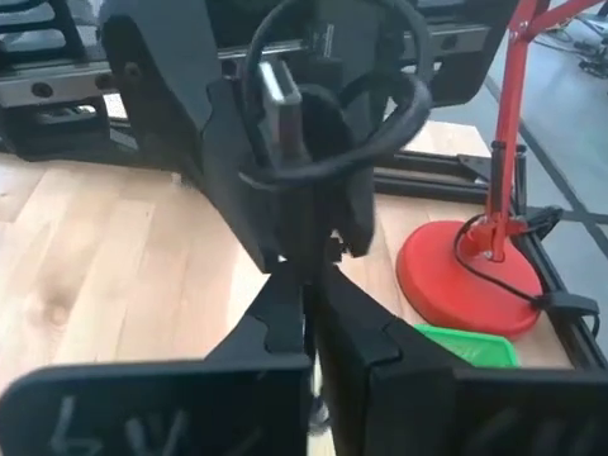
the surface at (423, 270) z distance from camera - 0.430 m
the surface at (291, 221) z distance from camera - 0.097 m
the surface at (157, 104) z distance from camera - 0.126 m
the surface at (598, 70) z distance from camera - 3.244 m
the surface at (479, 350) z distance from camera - 0.357 m
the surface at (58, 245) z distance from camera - 0.401 m
